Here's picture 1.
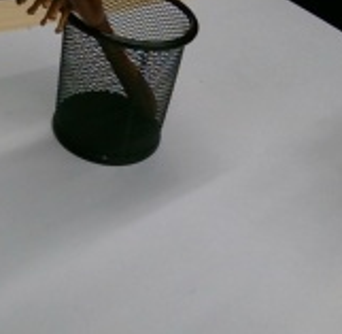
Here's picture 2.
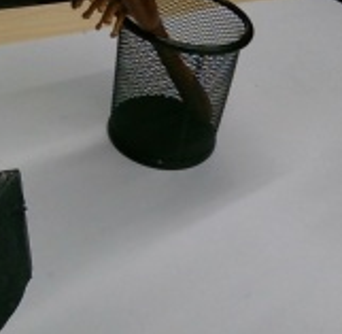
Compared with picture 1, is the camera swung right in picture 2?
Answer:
No.
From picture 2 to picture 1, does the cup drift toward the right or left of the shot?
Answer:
Left.
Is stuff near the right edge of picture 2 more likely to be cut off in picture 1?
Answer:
No.
